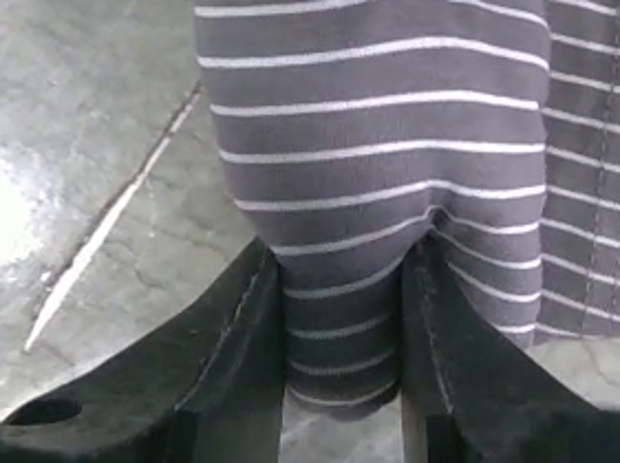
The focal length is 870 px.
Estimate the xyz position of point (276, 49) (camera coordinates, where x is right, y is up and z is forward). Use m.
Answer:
(-0.004, 0.024, 0.113)

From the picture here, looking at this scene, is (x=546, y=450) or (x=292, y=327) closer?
(x=546, y=450)

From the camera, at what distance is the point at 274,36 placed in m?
0.112

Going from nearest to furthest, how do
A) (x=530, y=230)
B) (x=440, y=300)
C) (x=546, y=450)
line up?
(x=546, y=450) < (x=440, y=300) < (x=530, y=230)

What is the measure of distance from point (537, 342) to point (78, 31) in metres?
0.100

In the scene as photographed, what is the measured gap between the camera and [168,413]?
78 millimetres

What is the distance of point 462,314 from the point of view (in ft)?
0.349

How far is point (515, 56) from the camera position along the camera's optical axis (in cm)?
12.5

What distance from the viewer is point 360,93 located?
11.4cm

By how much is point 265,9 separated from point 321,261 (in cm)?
3.6

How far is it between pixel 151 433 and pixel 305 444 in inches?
3.99

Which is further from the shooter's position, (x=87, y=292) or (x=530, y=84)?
(x=87, y=292)

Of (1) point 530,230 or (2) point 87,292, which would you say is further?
(2) point 87,292

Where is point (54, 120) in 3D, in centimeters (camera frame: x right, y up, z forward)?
(-4.4, 2.0, 15.3)

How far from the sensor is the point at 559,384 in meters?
0.085

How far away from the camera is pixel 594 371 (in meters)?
0.171

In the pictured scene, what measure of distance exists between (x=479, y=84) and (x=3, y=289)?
91mm

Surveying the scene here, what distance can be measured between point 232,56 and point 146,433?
0.060 m

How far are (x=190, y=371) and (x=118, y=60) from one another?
8.0 cm

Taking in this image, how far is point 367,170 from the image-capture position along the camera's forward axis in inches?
4.63

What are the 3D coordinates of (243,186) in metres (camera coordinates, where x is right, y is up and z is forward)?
(-0.009, 0.006, 0.122)

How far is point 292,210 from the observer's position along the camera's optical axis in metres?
0.121

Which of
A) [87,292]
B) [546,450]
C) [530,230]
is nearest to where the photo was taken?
[546,450]
